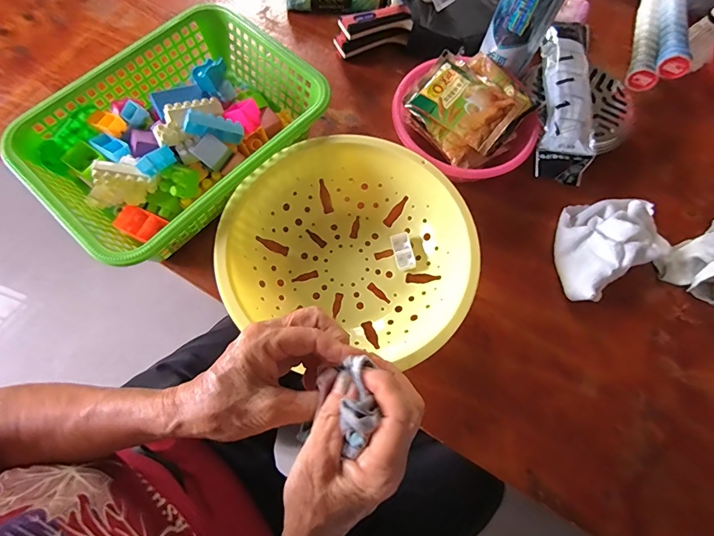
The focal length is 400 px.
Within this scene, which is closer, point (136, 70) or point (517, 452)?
point (517, 452)

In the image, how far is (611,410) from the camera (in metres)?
0.41

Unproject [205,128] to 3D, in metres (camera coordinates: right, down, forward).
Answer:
(-0.162, -0.149, 0.418)

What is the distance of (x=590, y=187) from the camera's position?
19.47 inches

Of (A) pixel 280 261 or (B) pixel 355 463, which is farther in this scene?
(A) pixel 280 261

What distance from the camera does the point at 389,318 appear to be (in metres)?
0.43

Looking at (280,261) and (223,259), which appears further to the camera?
(280,261)

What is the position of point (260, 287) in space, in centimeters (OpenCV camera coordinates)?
(-10.2, 2.0, 41.4)

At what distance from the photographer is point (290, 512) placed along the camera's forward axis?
0.25 metres

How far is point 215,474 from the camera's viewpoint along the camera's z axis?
0.42 m

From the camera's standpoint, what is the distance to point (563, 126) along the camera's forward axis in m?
0.46

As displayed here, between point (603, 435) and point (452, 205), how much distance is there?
0.878ft

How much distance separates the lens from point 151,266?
94.3cm

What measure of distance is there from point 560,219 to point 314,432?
37.5 cm

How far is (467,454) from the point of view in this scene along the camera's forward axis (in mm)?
395

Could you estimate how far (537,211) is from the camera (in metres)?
0.49

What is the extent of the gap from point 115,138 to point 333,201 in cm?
24.5

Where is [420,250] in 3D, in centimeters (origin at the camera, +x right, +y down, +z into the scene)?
(7.1, -2.0, 45.2)

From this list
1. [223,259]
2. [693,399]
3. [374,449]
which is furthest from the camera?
[693,399]

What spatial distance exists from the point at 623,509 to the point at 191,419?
386mm

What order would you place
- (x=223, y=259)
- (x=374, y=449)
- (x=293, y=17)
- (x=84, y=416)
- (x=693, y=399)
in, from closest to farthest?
(x=374, y=449) → (x=84, y=416) → (x=223, y=259) → (x=693, y=399) → (x=293, y=17)

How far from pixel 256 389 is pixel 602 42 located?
686 mm

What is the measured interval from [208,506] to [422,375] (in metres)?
0.24
